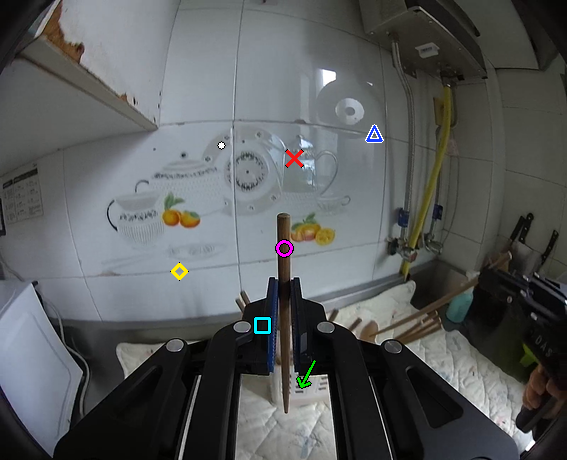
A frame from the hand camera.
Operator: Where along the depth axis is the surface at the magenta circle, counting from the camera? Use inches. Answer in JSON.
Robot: {"result_in": 4.6}
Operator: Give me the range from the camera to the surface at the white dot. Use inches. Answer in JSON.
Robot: {"result_in": 12.7}
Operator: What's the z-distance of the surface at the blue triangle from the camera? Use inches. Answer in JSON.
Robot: {"result_in": 16.2}
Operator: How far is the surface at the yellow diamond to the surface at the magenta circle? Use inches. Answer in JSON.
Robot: {"result_in": 12.2}
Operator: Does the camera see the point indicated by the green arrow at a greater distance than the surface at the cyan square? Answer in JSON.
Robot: {"result": true}
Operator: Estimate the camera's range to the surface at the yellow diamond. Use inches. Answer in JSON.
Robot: {"result_in": 13.9}
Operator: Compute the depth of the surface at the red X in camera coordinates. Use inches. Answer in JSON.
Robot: {"result_in": 14.6}
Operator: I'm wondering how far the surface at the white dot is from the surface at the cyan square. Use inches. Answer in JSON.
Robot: {"result_in": 12.2}
